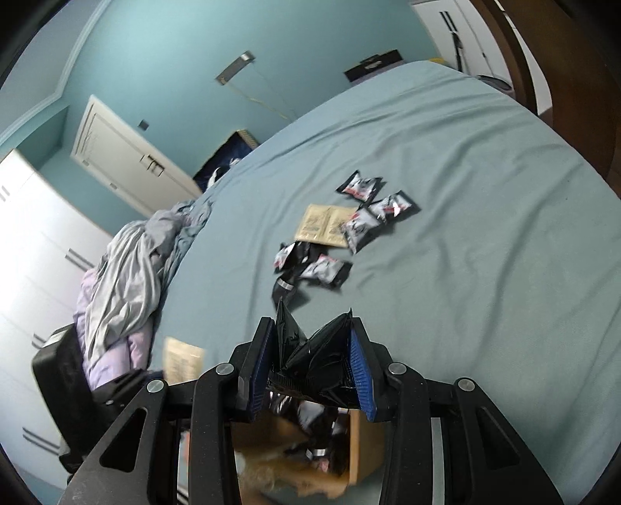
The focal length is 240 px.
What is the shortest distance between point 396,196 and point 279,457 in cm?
37.3

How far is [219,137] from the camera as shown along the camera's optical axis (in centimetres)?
171.4

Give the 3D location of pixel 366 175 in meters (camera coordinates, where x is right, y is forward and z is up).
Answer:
(0.104, 0.412, 0.163)

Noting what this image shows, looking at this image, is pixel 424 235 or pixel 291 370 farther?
pixel 424 235

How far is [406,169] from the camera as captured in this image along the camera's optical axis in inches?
14.08

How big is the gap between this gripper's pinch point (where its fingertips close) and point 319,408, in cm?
15.5

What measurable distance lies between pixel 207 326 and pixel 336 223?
0.353 meters

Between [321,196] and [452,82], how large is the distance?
0.480 meters

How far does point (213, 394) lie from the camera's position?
62 millimetres

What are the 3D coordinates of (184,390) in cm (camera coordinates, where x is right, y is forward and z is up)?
(-4.4, 6.8, -4.5)

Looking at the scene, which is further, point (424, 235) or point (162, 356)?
point (162, 356)

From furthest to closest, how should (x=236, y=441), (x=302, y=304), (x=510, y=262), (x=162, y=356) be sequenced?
(x=162, y=356), (x=302, y=304), (x=236, y=441), (x=510, y=262)

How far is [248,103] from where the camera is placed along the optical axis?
149.1 centimetres

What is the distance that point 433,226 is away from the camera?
279mm

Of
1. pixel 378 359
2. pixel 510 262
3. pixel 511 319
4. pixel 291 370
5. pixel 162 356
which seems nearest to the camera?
pixel 378 359

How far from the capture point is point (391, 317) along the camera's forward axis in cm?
26.1

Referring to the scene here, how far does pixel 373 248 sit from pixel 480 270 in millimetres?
152

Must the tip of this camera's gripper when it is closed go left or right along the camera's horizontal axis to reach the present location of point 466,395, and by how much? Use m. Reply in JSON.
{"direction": "right", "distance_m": 0.050}

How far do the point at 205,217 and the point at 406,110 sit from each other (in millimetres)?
784

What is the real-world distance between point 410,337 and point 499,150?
0.315 metres

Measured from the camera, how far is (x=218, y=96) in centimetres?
141.8

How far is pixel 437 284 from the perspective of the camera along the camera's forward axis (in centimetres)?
24.3

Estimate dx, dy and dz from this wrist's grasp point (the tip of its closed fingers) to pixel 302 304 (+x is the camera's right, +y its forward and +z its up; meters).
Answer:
(-0.012, 0.227, -0.024)

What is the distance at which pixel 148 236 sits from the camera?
2.753 feet

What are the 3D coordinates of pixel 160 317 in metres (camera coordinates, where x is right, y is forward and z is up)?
(-0.519, 0.699, -0.184)

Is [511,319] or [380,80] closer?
[511,319]

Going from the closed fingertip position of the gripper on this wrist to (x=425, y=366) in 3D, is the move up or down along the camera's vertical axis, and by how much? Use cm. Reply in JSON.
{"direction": "down", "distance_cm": 6.8}
